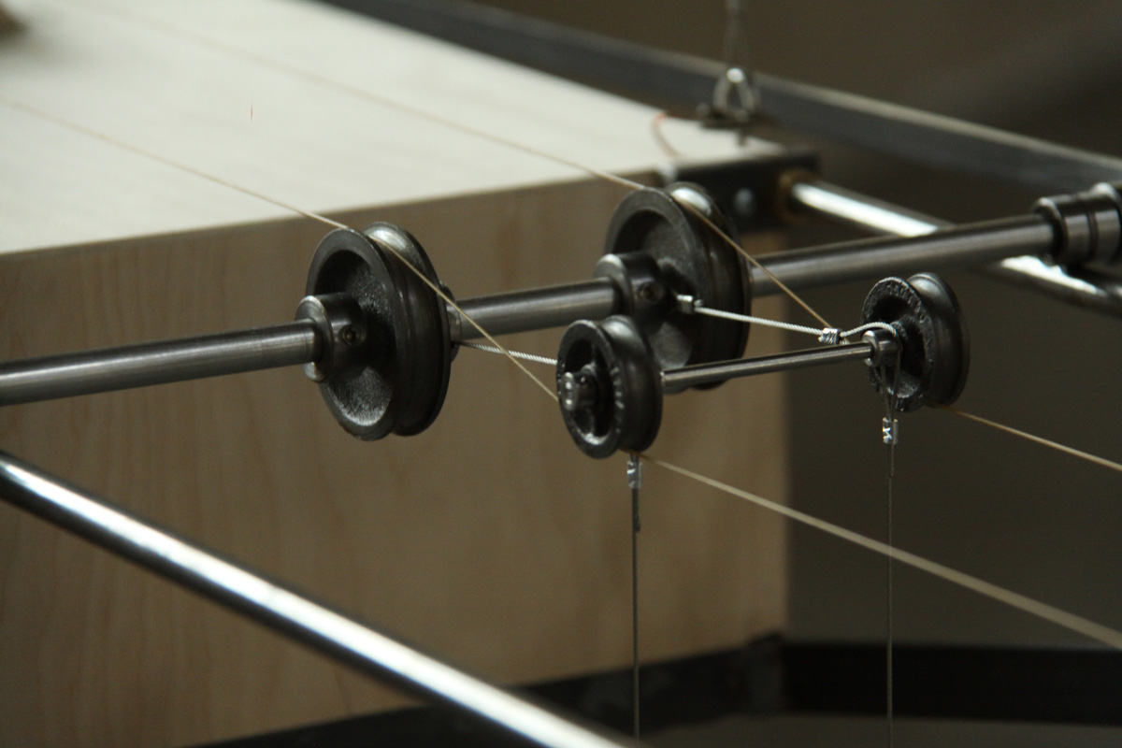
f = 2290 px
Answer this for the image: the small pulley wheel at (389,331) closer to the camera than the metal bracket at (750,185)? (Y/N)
Y
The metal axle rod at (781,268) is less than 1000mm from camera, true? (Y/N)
Y
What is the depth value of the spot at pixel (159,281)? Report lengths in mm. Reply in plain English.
Its depth is about 738mm.
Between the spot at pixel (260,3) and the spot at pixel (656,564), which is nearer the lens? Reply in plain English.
The spot at pixel (656,564) is in front.
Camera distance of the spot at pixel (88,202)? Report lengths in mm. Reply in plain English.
Close to 761mm.
